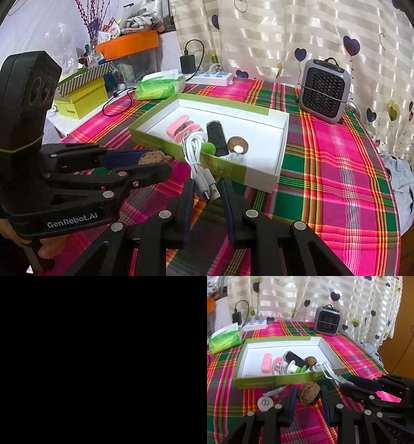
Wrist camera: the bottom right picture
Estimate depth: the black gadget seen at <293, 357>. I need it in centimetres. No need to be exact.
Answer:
Somewhere near 22 cm.
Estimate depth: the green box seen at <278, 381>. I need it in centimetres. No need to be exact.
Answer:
Somewhere near 16 cm.
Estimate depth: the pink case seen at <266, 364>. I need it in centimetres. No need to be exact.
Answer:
Somewhere near 19 cm.
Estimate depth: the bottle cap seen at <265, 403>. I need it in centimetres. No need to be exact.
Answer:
Somewhere near 12 cm.
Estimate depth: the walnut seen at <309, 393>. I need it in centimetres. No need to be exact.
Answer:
Somewhere near 10 cm.
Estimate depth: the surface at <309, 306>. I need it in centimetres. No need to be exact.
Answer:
Somewhere near 48 cm.
